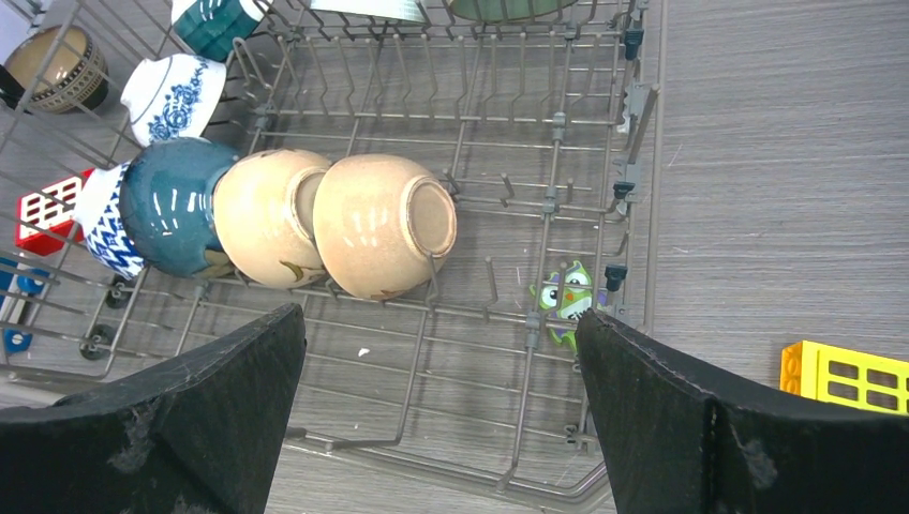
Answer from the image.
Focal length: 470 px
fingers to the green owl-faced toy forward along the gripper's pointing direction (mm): 138
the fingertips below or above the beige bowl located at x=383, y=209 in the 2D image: below
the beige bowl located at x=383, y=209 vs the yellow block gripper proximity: beige bowl
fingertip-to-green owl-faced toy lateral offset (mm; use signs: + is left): -110
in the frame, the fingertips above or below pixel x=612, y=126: below
